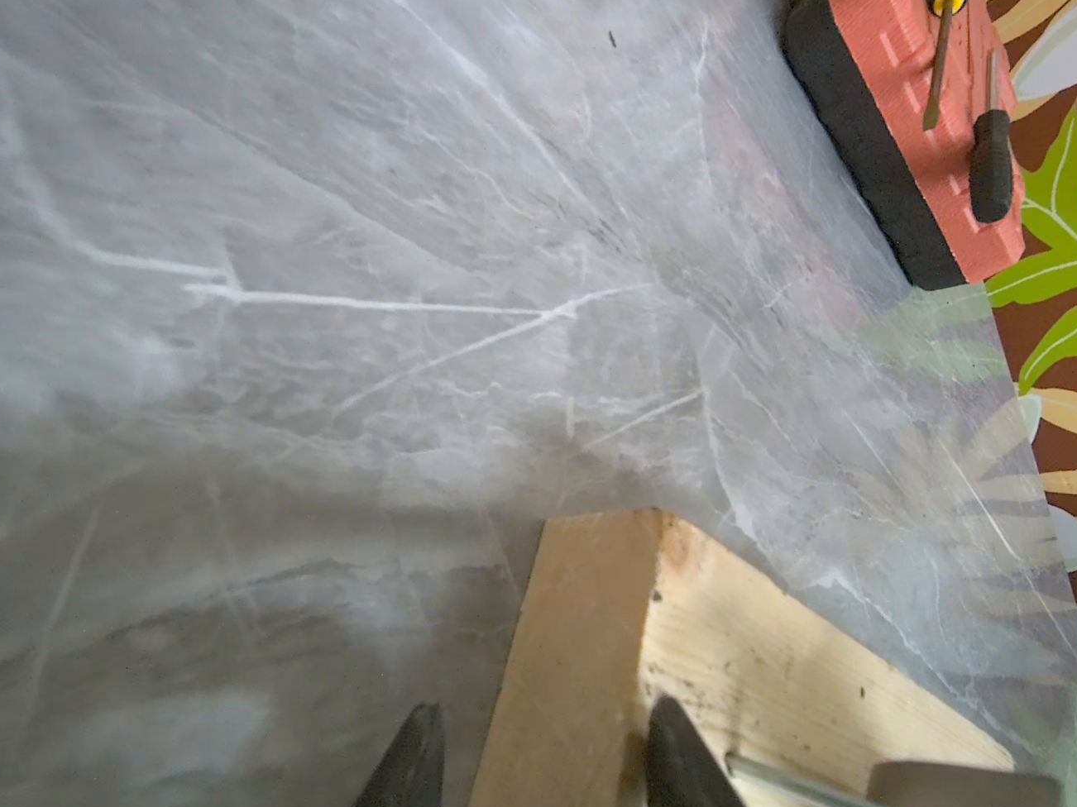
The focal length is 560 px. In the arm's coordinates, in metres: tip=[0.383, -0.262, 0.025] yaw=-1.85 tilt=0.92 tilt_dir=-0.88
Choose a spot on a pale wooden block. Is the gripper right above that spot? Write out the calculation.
Pale wooden block: pixel (650, 615)
Where the gripper would land: (454, 704)
Offset right in the picture ~ 0.018 m
Offset up in the picture ~ 0.018 m
Picture right, in the arm's axes = (cos(yaw), sin(yaw)) = (cos(-1.85), sin(-1.85)) = (-0.276, -0.961)
Picture up, in the arm's axes = (-sin(yaw), cos(yaw)) = (0.961, -0.276)
Move = offset right * picture right + offset up * picture up = 0.018 * (-0.276, -0.961) + 0.018 * (0.961, -0.276) = (0.012, -0.022) m
New position = tip + move = (0.383, -0.262) + (0.012, -0.022) = (0.395, -0.284) m
Distance to move = sqrt(0.012**2 + (-0.022)**2) = 0.025 m
Lined up (within 0.02 m)? 0.025 >= 0.02, so no
